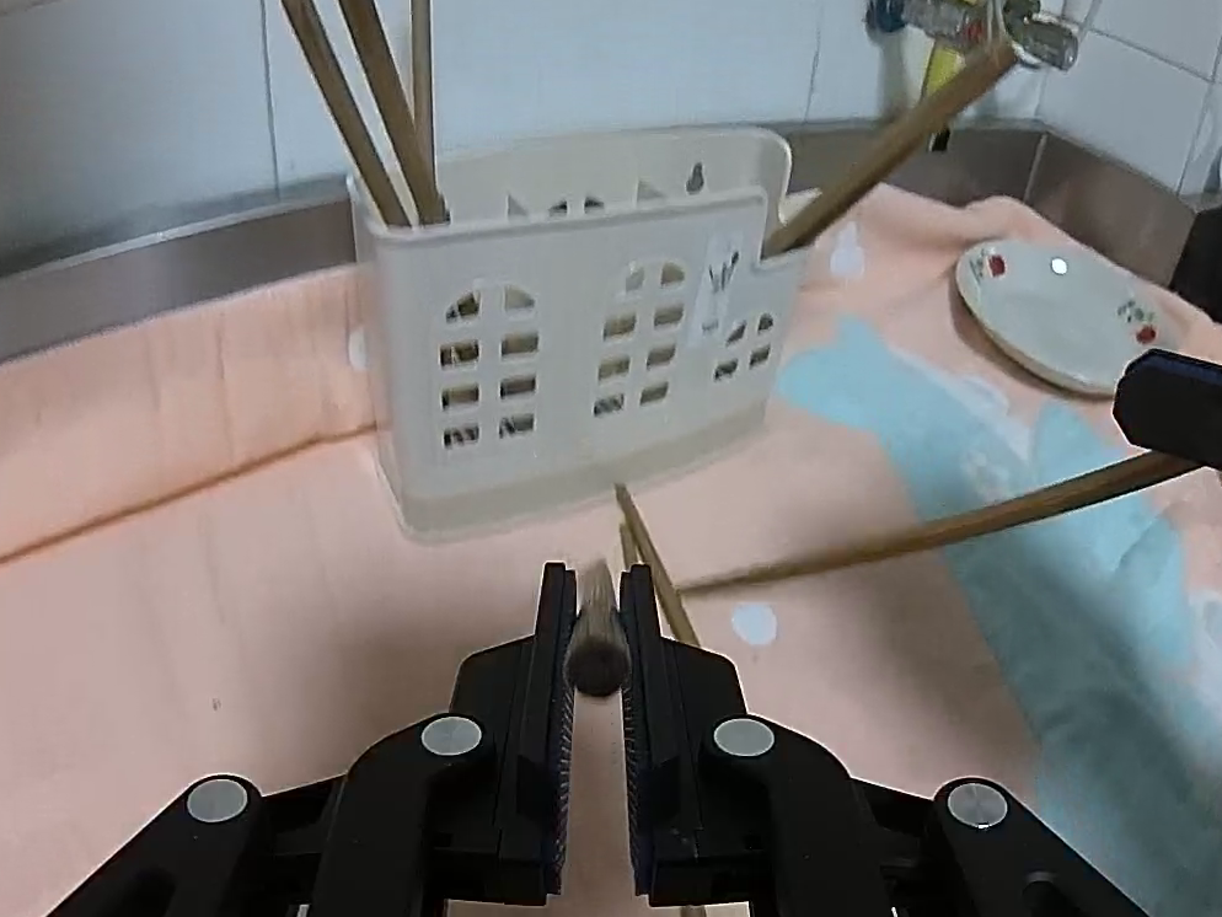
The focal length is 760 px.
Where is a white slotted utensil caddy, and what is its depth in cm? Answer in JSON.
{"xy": [588, 331], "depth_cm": 27.8}
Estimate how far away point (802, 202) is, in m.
0.453
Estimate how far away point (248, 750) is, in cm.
22.3
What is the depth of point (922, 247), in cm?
51.8
